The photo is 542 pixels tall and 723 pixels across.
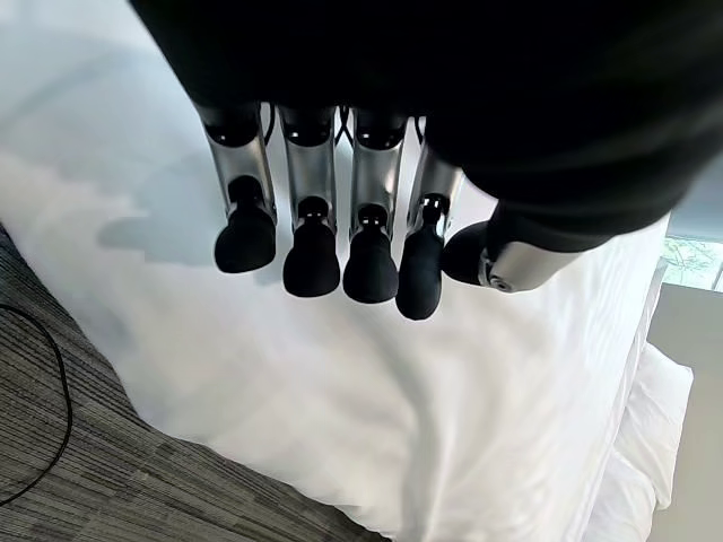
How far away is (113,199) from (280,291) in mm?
75

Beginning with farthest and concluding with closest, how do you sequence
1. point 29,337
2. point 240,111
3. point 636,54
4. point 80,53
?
point 29,337 > point 80,53 > point 240,111 > point 636,54

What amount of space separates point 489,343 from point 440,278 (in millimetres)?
176

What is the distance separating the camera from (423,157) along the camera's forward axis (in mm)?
122

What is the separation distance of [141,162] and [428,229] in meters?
0.115

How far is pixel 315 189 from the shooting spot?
0.121m

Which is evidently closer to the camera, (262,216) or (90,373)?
(262,216)

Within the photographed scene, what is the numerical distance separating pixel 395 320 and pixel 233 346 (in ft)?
0.320

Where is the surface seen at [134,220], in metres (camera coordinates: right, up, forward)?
(-0.090, 0.027, 0.137)

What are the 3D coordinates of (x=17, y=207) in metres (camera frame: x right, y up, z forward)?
(-0.122, 0.029, 0.122)

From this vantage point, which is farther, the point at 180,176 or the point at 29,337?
the point at 29,337

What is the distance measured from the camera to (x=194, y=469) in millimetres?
795

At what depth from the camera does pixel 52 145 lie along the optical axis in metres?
0.127

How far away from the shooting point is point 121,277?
0.136 m

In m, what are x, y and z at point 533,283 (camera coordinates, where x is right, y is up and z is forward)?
(0.048, 0.002, 0.104)

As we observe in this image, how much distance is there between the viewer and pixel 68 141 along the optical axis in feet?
0.422

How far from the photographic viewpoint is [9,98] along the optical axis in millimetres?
121

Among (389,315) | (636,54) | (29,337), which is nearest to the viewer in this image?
(636,54)

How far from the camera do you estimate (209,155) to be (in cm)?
15.2

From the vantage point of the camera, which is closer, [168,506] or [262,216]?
[262,216]

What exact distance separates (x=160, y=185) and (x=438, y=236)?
112mm

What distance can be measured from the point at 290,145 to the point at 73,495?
2.773ft

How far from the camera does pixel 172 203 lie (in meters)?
0.145
